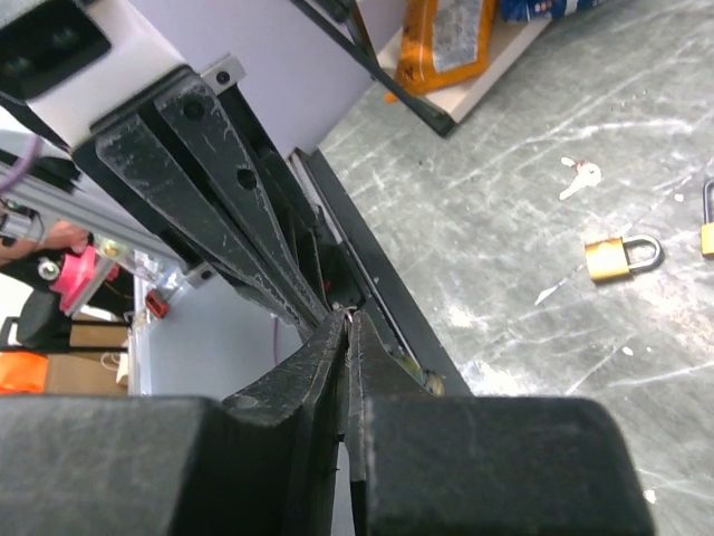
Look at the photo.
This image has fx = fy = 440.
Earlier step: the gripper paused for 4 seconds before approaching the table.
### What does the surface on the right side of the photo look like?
It is a grey surface with a marble-like pattern of pale veins.

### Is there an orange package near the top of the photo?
Yes, there is.

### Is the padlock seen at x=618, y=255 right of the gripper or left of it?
Right, judging by the image.

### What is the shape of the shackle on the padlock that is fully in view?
A curved U shape.

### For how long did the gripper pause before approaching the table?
The gripper paused for 4 seconds.

